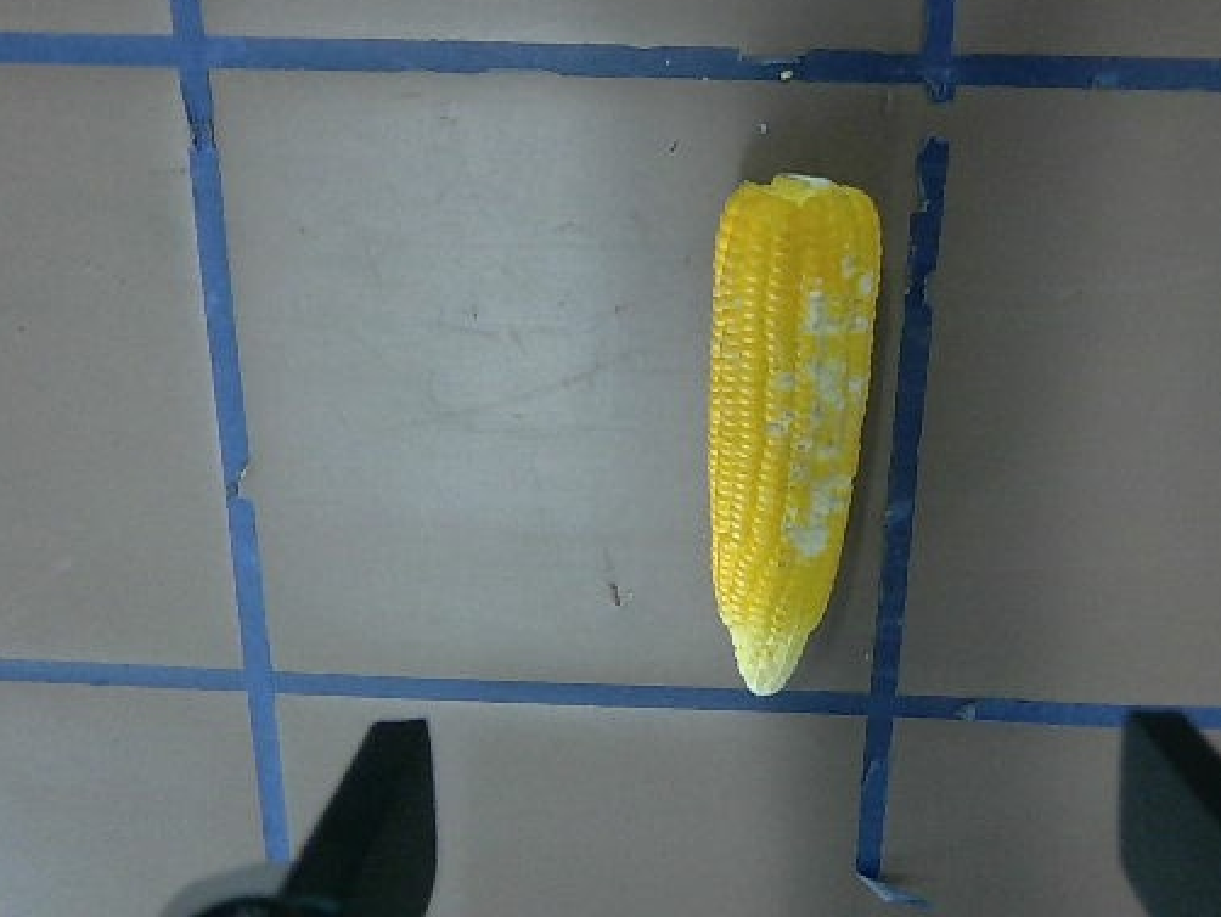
depth at the corn (meters): 0.336
estimated width of the corn (meters): 0.047
